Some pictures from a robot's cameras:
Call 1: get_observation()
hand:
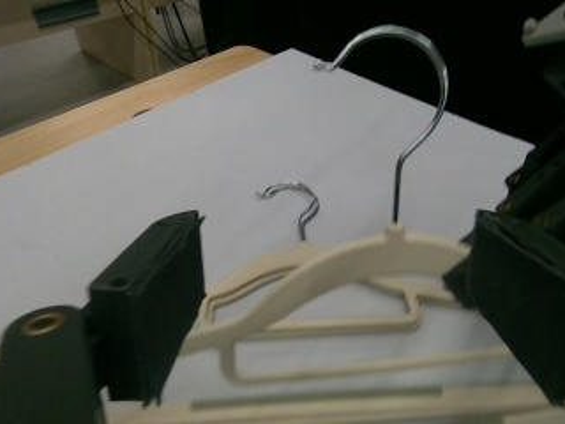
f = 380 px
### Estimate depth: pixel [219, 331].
The estimated depth of pixel [219, 331] from the camera is 17.8 centimetres.

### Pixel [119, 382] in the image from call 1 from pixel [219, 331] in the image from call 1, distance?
The 3D distance between pixel [119, 382] in the image from call 1 and pixel [219, 331] in the image from call 1 comes to 10.8 centimetres.

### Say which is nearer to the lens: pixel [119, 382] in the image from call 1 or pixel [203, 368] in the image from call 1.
Of pixel [119, 382] in the image from call 1 and pixel [203, 368] in the image from call 1, the shallower in depth is pixel [119, 382] in the image from call 1.

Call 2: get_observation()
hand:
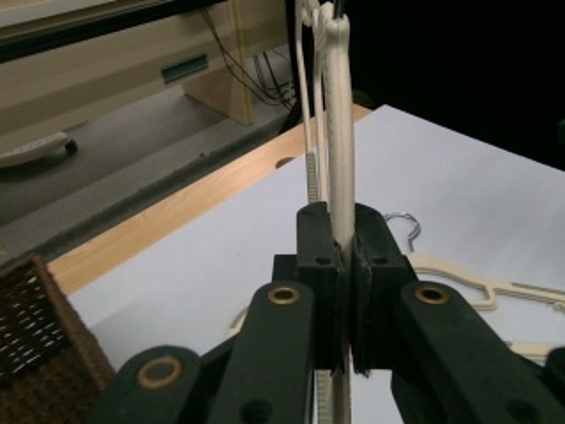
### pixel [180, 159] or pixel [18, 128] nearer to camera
Comparing pixel [180, 159] and pixel [18, 128], the smaller distance from the camera belongs to pixel [18, 128].

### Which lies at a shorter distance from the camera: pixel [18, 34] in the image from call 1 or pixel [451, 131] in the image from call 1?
Of pixel [18, 34] in the image from call 1 and pixel [451, 131] in the image from call 1, the camera is closer to pixel [451, 131] in the image from call 1.

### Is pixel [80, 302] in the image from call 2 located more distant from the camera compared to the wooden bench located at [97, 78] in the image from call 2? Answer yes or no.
no

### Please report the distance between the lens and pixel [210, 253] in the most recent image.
The distance between the lens and pixel [210, 253] in the most recent image is 48.9 centimetres.

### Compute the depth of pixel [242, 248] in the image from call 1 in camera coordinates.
The distance from the camera to pixel [242, 248] in the image from call 1 is 31.0 centimetres.

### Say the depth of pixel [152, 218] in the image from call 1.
The photo places pixel [152, 218] in the image from call 1 at a depth of 32.7 centimetres.

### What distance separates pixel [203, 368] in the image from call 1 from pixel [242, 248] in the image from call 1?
The Euclidean distance from pixel [203, 368] in the image from call 1 to pixel [242, 248] in the image from call 1 measures 9.9 centimetres.

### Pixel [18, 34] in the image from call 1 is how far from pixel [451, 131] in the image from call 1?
In the real scene, pixel [451, 131] in the image from call 1 and pixel [18, 34] in the image from call 1 are separated by 133.9 centimetres, point to point.

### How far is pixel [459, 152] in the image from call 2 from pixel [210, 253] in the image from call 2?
The distance separating pixel [459, 152] in the image from call 2 and pixel [210, 253] in the image from call 2 is roughly 43.0 centimetres.

